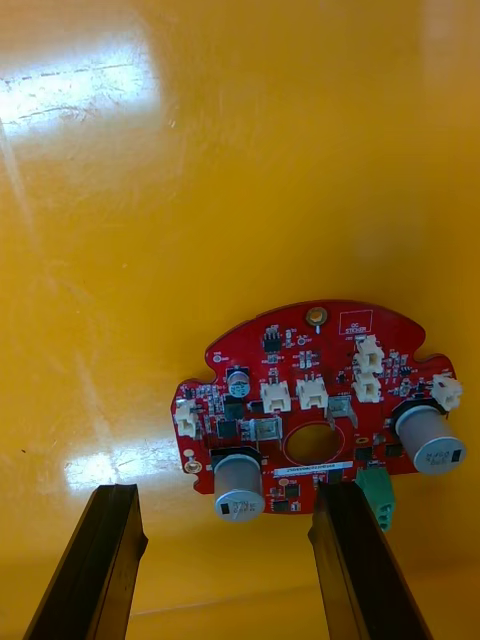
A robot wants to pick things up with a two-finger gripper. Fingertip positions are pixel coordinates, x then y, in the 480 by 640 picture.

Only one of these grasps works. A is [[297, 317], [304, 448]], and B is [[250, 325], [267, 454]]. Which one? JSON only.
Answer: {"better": "A", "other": "blocked"}

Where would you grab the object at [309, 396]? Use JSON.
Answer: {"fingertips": [[292, 351], [293, 425]]}

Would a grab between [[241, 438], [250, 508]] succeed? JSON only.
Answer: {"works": true}

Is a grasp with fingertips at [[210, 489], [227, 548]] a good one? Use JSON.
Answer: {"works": false, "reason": "finger_hits_object"}

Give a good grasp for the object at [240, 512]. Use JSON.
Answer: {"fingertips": [[172, 471], [295, 481]]}

